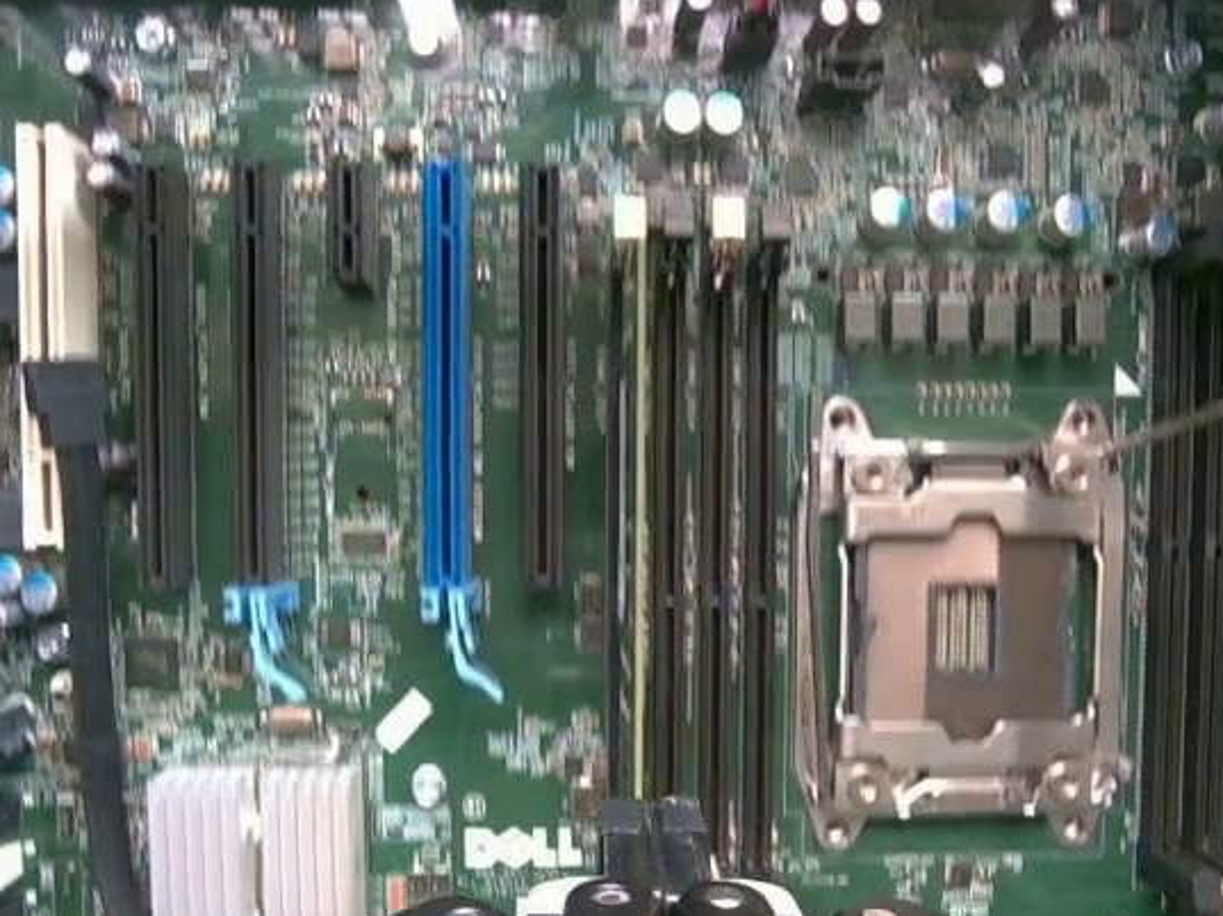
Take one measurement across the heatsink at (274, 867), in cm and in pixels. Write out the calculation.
Real span ~ 4.5 cm
Edges: (151, 867), (363, 867)
Span in pixels = 363 - 151 = 212 px
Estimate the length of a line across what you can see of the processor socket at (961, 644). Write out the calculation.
Real span ~ 8.4 cm
Edges: (961, 443), (961, 816)
Span in pixels = 816 - 443 = 373 px
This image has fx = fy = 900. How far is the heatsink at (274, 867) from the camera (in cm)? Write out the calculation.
Depth = focal length * real span / span in pixels = 900 * 4.5 / 212 = 19.1 cm
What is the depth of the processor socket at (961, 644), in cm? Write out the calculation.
Depth = focal length * real span / span in pixels = 900 * 8.4 / 373 = 20.3 cm
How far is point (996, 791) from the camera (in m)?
0.202
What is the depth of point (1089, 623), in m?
0.205
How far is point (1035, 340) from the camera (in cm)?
19.7
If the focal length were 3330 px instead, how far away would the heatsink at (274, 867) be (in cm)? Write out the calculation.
Depth = focal length * real span / span in pixels = 3330 * 4.5 / 212 = 70.7 cm
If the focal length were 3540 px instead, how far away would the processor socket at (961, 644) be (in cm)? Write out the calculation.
Depth = focal length * real span / span in pixels = 3540 * 8.4 / 373 = 79.7 cm
